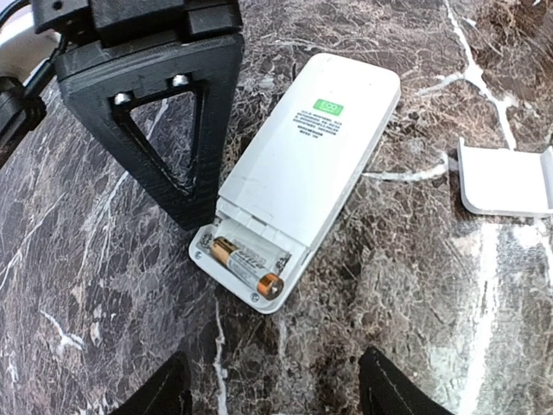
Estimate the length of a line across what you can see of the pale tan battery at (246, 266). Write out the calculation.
True size ≈ 1.1 cm
Edge pixels: (238, 277), (254, 258)
Apparent size = √((254 - 238)² + (277 - 258)²) = 25 px
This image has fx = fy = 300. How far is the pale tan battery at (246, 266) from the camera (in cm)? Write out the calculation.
Distance from the camera = focal length · true size / apparent size = 300 · 1.1 / 25 = 13.2 cm
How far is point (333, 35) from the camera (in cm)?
17.9
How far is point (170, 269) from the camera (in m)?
0.160
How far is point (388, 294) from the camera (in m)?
0.119
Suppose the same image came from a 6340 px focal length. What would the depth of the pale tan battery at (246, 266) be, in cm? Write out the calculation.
Distance from the camera = focal length · true size / apparent size = 6340 · 1.1 / 25 = 279.0 cm
